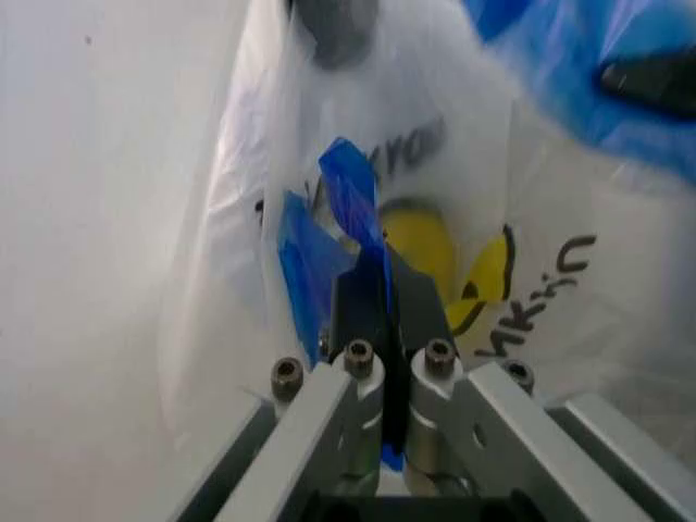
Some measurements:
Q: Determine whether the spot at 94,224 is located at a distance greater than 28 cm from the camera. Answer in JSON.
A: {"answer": false}
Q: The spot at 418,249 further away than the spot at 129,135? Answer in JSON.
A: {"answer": true}
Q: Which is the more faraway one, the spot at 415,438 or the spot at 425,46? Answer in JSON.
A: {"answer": "spot at 425,46"}
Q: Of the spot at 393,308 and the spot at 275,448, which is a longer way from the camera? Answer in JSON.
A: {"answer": "spot at 393,308"}
